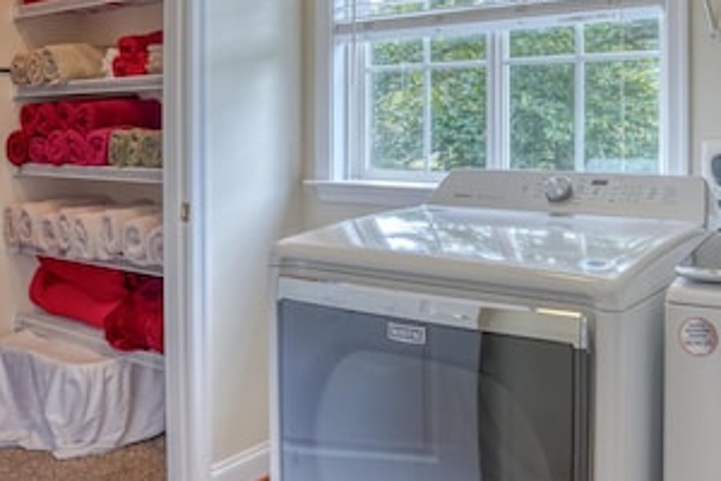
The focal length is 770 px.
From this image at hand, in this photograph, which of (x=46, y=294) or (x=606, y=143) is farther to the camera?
(x=46, y=294)

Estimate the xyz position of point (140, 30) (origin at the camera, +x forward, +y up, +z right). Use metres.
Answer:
(3.17, 0.85, -0.86)

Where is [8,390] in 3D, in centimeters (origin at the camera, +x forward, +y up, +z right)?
(325, -53, -128)

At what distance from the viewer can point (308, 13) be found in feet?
8.70

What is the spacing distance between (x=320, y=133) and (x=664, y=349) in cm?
165

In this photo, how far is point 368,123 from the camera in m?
2.62

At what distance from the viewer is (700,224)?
5.22 ft

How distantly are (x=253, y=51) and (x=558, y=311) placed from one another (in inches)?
64.5

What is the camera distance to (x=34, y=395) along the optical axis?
317 centimetres

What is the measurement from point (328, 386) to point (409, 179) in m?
1.10

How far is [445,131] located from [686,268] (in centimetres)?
131

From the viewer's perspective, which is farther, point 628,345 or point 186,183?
point 186,183

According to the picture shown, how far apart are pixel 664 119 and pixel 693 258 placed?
0.79 metres

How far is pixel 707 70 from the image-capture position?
1769 millimetres

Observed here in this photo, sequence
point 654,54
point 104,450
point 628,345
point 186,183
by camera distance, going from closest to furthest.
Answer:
point 628,345, point 654,54, point 186,183, point 104,450

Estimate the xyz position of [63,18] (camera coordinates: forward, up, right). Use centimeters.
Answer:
(343, 96, -124)

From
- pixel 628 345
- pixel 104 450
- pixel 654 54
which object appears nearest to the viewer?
pixel 628 345

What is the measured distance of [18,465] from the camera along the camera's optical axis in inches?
119

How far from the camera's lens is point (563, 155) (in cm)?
212

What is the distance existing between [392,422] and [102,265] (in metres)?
1.91

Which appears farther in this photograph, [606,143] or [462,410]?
[606,143]

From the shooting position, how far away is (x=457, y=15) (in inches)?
89.3

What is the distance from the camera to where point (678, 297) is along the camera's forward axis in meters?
1.15
